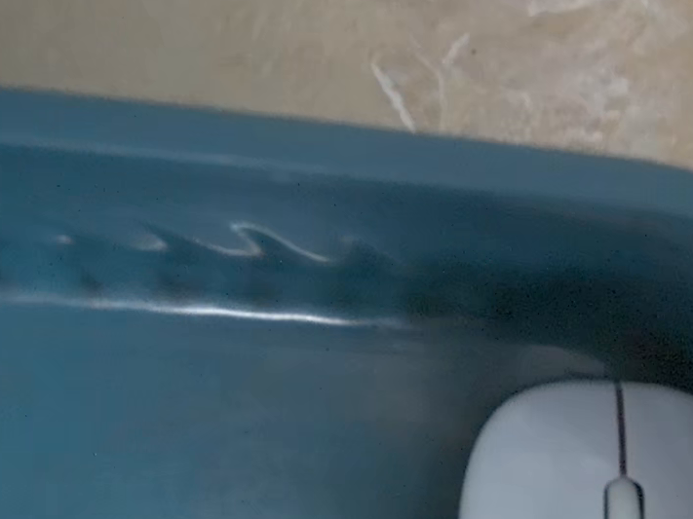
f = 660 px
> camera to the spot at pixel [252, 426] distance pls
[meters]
0.137
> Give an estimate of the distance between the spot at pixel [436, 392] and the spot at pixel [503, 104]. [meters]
0.057
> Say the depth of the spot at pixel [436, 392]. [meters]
0.131
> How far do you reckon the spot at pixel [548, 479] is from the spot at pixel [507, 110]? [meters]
0.072
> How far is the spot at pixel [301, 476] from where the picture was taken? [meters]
0.134
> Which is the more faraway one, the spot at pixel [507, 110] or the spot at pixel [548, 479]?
spot at pixel [507, 110]
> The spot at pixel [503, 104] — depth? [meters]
0.138
